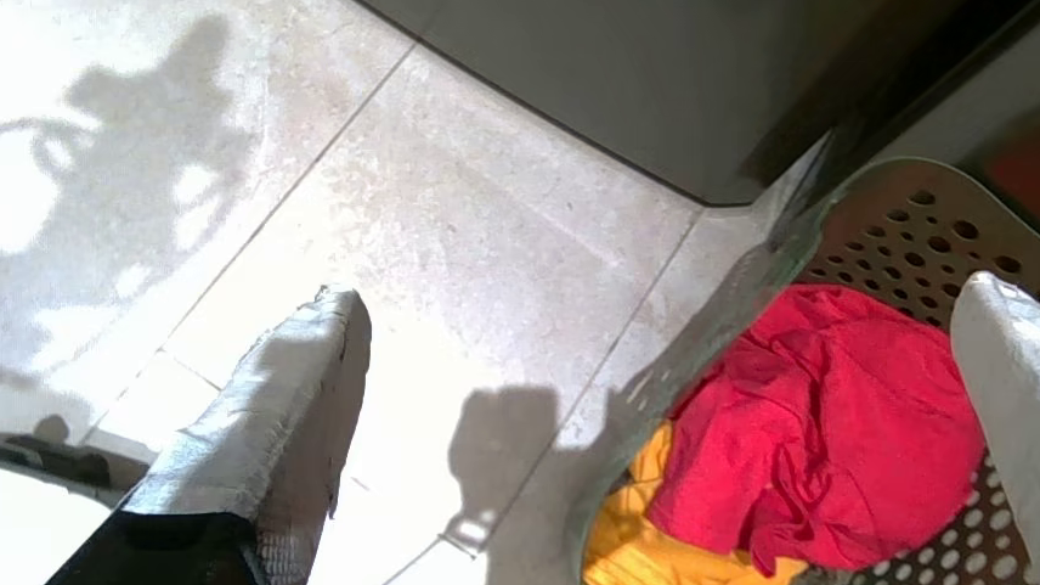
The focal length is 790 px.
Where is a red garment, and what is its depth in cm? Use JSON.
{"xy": [830, 438], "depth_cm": 61.0}
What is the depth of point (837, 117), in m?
0.619
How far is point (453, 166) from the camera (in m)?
0.764
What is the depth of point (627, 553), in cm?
65.6
